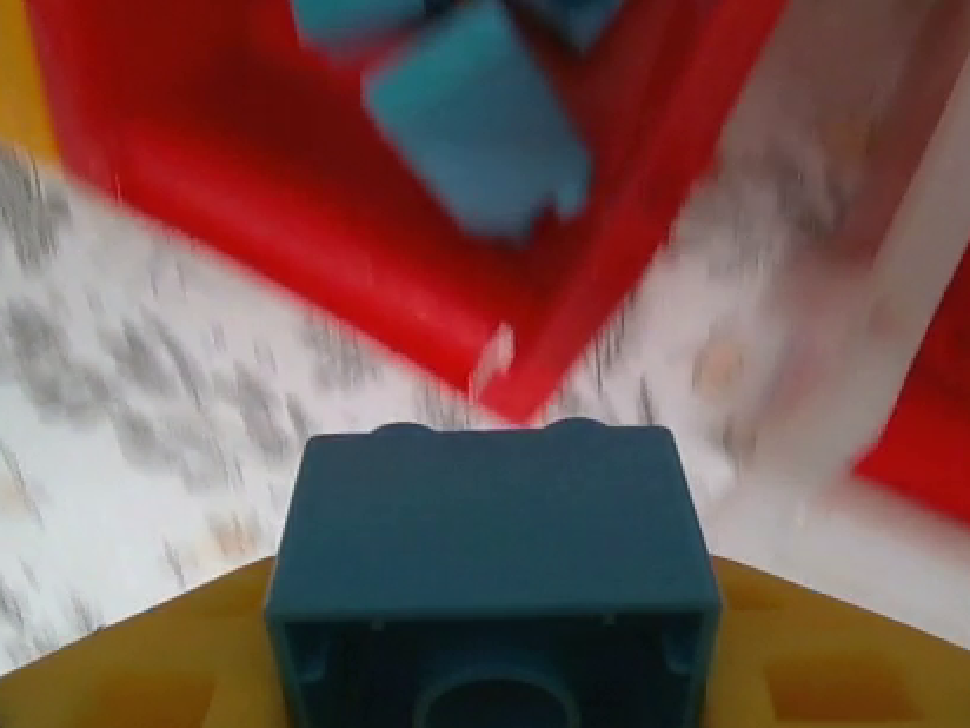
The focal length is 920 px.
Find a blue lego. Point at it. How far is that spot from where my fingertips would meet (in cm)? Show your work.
Where the fingertips would meet: at (491, 604), depth ≈ 9.3 cm
Blue lego: at (490, 609), depth ≈ 6.2 cm
Ahead = object depth − fingertip depth = 6.2 − 9.3 = -3.1 cm
Right of the fingertips ≈ 0.0 cm
Down from the fingertips ≈ -1.1 cm
Total distance = √(ahead² + right² + down²) = √((-3.1)² + 0.0² + (-1.1)²) = 3.3 cm
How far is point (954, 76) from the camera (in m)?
0.150
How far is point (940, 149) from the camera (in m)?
0.145
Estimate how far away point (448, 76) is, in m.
0.180
